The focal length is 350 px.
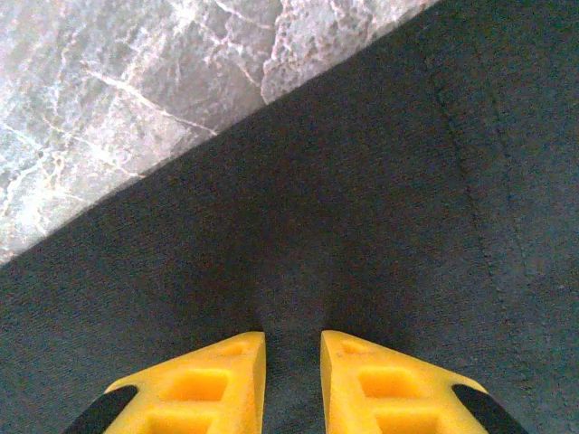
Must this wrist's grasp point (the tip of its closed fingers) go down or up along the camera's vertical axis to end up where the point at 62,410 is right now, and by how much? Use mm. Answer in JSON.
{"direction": "down", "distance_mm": 21}

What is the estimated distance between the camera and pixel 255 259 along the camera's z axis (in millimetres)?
81

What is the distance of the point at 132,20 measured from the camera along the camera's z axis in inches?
2.45

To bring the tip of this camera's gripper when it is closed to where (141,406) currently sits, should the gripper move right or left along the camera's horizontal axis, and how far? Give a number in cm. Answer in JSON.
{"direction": "left", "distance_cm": 2.5}

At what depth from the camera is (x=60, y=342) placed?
9.1 centimetres

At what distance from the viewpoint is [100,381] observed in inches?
3.77

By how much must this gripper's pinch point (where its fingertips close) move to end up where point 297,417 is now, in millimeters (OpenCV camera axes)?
(1, 24, 8)

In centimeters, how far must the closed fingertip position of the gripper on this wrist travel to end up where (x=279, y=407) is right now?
2.1

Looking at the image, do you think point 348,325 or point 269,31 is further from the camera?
point 348,325

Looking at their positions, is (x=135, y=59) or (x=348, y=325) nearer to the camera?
(x=135, y=59)

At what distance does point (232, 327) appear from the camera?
8.9 cm

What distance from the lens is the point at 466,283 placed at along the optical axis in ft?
0.276

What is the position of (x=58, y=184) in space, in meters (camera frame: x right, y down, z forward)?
(-0.050, -0.006, 0.075)

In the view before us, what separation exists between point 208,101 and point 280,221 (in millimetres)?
29

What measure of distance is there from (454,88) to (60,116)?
0.253 feet

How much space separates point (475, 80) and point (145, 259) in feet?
0.260

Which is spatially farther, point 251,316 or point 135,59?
point 251,316

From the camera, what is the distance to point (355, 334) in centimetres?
9.0

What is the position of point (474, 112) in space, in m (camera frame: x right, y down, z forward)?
(0.036, -0.020, 0.069)

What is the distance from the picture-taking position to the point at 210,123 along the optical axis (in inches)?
2.77

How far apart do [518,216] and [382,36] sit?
0.049 m

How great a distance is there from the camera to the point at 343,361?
0.238 feet

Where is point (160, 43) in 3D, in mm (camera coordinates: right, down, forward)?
(-24, -31, 64)

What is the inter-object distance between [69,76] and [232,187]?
0.037m

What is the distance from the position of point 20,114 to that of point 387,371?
8.8 cm
